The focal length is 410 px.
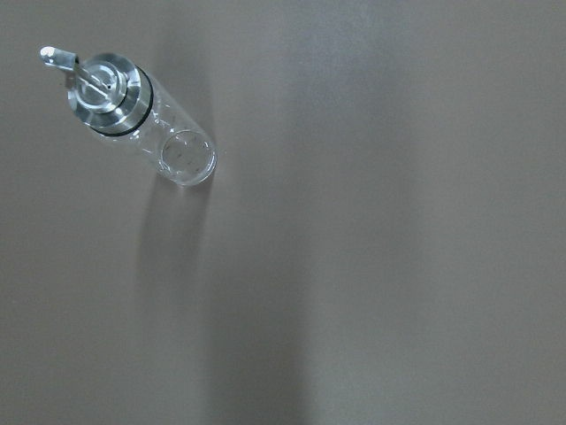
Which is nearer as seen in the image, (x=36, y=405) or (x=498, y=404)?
(x=498, y=404)

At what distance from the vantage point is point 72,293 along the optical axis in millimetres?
420

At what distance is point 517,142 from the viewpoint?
399 mm

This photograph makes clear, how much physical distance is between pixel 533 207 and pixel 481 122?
9.6 cm

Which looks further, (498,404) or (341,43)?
(341,43)

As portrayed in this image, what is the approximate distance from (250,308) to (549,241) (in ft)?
0.96

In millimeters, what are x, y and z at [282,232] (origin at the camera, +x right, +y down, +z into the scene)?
(-2, 21, 409)

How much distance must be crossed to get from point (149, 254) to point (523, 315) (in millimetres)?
366

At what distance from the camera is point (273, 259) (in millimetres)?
407

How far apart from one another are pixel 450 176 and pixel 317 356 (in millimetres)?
217

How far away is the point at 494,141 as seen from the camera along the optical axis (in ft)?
1.32

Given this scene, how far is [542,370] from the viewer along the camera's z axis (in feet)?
1.22

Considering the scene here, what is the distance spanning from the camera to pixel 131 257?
16.52 inches

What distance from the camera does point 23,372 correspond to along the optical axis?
41.5cm

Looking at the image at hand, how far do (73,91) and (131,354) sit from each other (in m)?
0.27

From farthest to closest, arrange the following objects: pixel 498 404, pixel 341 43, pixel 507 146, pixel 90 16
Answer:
pixel 90 16 → pixel 341 43 → pixel 507 146 → pixel 498 404

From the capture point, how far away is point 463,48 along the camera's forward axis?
0.41 meters

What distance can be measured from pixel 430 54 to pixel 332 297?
265 mm

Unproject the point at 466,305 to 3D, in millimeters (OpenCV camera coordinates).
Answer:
(172, 89, 385)

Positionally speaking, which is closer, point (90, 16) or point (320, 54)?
point (320, 54)

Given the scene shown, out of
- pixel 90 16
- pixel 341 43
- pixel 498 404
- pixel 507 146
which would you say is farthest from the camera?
pixel 90 16

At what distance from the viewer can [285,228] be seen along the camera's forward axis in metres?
0.41

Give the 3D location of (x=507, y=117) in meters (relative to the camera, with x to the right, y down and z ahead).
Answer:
(0.220, -0.093, 0.403)
